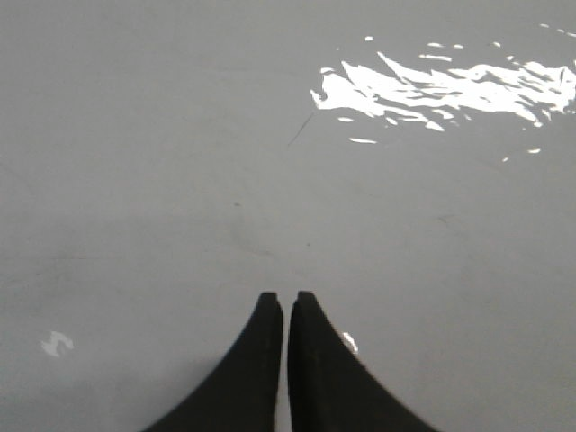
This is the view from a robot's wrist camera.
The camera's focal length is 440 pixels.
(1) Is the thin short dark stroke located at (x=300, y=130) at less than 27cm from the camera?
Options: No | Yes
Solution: Yes
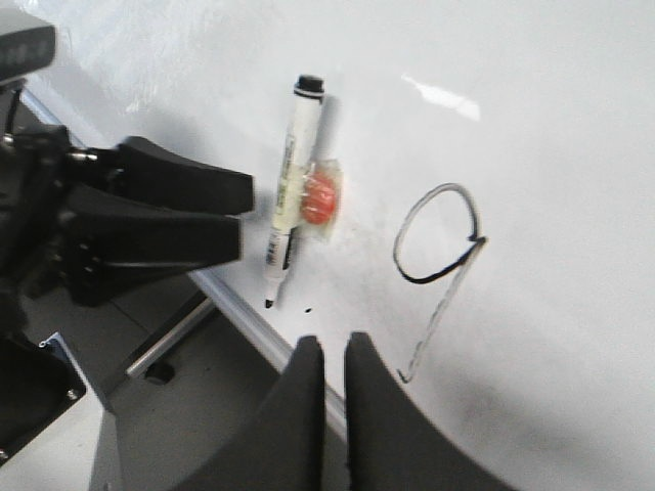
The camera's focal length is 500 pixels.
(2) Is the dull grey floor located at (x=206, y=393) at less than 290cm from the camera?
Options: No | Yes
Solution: Yes
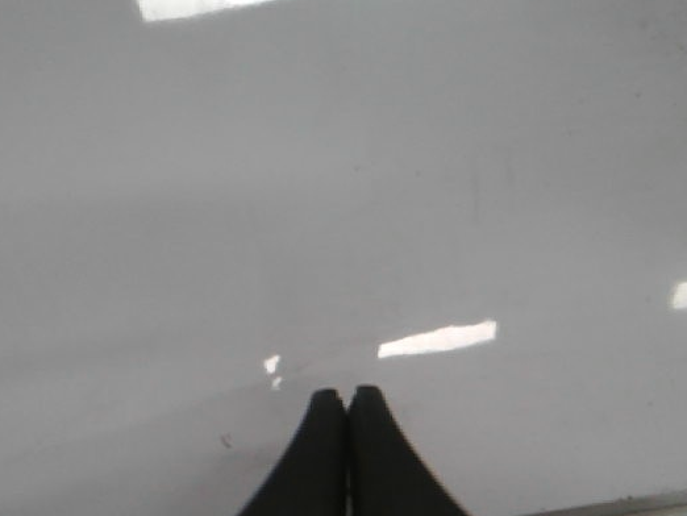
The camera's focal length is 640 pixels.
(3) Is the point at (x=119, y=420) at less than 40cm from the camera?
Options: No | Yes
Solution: Yes
